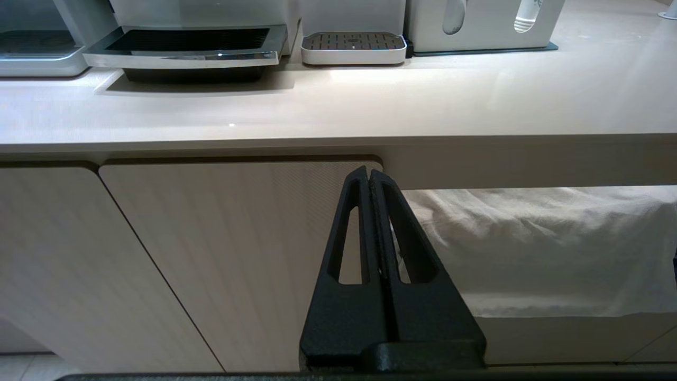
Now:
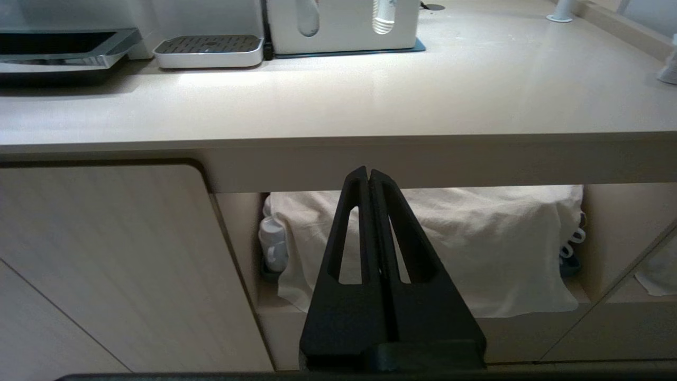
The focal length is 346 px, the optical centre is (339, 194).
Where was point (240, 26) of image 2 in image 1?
[377, 23]
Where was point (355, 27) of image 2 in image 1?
[495, 26]
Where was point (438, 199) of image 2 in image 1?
[549, 198]
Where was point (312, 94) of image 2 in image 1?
[477, 92]
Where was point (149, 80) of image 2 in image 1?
[299, 76]
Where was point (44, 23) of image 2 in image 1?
[197, 20]
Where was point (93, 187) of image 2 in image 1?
[272, 183]
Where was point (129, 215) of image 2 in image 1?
[295, 212]
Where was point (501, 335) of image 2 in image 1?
[598, 334]
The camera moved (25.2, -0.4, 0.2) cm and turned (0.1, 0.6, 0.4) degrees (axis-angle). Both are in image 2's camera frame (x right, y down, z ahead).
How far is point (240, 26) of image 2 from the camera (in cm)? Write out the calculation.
Match in image 1: (377, 23)
Lens distortion: small
Corrected for the turn = (377, 23) rotated by (-0.1, -0.6, -0.4) degrees = (372, 24)
Parallax in x = 372 - 240 = 132 px
Pixels from centre = 372 - 339 = 33 px
Depth = (focal length · move right - pixels from centre · move ahead) / parallax = (346 · 25.2 - 33 · 0.2) / 132 = (8719.2 - 6.6) / 132 = 8712.6 / 132 = 66.0 cm
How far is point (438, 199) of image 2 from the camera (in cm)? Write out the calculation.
Match in image 1: (549, 198)
Lens distortion: small
Corrected for the turn = (549, 198) rotated by (-0.1, -0.6, -0.4) degrees = (544, 197)
Parallax in x = 544 - 438 = 106 px
Pixels from centre = 544 - 339 = 205 px
Depth = (focal length · move right - pixels from centre · move ahead) / parallax = (346 · 25.2 - 205 · 0.2) / 106 = (8719.2 - 41) / 106 = 8678.2 / 106 = 81.9 cm
